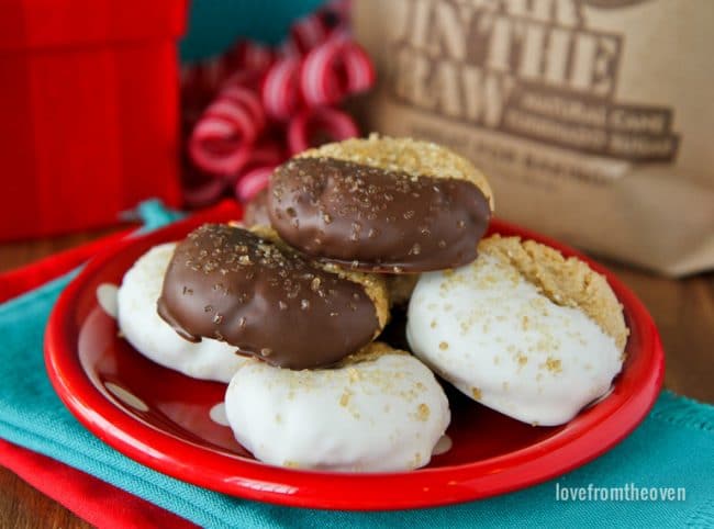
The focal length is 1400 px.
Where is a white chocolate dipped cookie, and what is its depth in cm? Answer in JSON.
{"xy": [339, 413], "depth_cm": 36.7}
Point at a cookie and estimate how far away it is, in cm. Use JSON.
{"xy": [382, 205], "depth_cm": 39.4}
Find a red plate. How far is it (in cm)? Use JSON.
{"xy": [221, 464], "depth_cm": 35.7}
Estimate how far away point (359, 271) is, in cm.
40.2
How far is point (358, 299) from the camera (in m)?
0.392
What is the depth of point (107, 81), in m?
0.556
